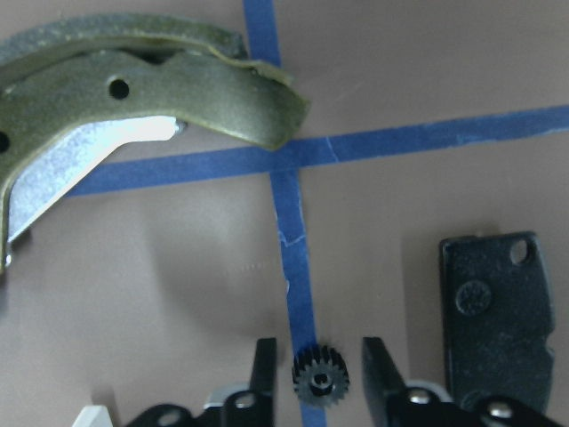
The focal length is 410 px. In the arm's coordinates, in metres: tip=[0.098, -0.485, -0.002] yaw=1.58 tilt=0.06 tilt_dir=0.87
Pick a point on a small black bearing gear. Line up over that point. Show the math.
Small black bearing gear: at (319, 381)
Spot straight below the gripper: (318, 363)
Error right in the picture ≈ 0.000 m
Error up in the picture ≈ -0.005 m
Picture right, in the arm's axes = (cos(yaw), sin(yaw)) = (cos(1.58), sin(1.58)) = (-0.009, 1.000)
Picture up, in the arm's axes = (-sin(yaw), cos(yaw)) = (-1.000, -0.009)
Move = error right × picture right + error up × picture up = 0.000 × (-0.009, 1.000) + (-0.005) × (-1.000, -0.009) = (0.005, 0.000) m
New position = tip + move = (0.098, -0.485) + (0.005, 0.000) = (0.103, -0.485) m
Length of the move = √(0.005² + 0.000²) = 0.005 m
Lined up before the move (within 0.02 m)? 0.005 < 0.02, so yes
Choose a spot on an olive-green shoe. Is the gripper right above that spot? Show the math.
Olive-green shoe: at (134, 80)
Spot straight below the gripper: (318, 363)
Error right in the picture ≈ -0.057 m
Error up in the picture ≈ 0.104 m
Picture right, in the arm's axes = (cos(yaw), sin(yaw)) = (cos(1.58), sin(1.58)) = (-0.009, 1.000)
Picture up, in the arm's axes = (-sin(yaw), cos(yaw)) = (-1.000, -0.009)
Move = error right × picture right + error up × picture up = -0.057 × (-0.009, 1.000) + 0.104 × (-1.000, -0.009) = (-0.103, -0.058) m
New position = tip + move = (0.098, -0.485) + (-0.103, -0.058) = (-0.005, -0.543) m
Length of the move = √((-0.103)² + (-0.058)²) = 0.118 m
Lined up (within 0.02 m)? 0.118 ≥ 0.02, so no
